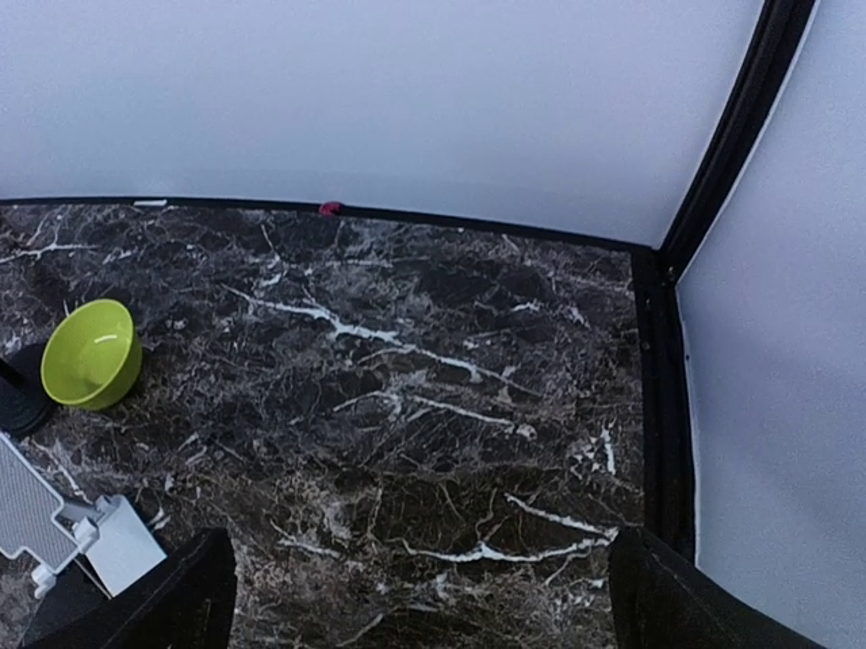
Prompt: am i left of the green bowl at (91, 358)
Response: No.

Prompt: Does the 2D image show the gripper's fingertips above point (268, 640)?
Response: Yes.

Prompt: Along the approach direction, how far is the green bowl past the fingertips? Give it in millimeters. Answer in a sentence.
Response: Along the gripper's pointing direction, the green bowl lies ahead of the fingertips by 275 mm.

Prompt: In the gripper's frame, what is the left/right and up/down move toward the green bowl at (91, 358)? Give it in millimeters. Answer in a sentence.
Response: The sideways and vertical offset from the gripper's axis to the green bowl at (91, 358) is 336 mm to the left and 112 mm down.

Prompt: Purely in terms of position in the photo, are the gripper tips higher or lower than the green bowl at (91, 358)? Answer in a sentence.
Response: In the photo, the gripper tips appear lower than the green bowl at (91, 358).

